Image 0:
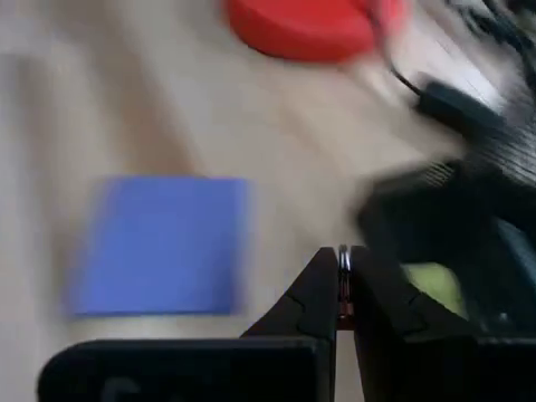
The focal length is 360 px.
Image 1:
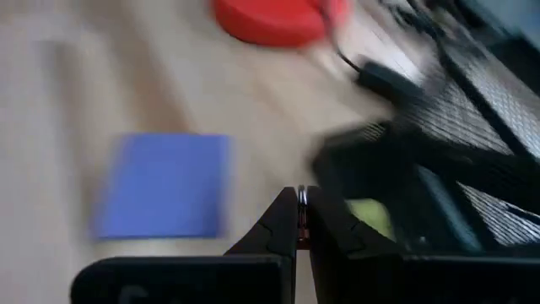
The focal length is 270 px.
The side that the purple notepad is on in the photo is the left.
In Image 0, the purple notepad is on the left.
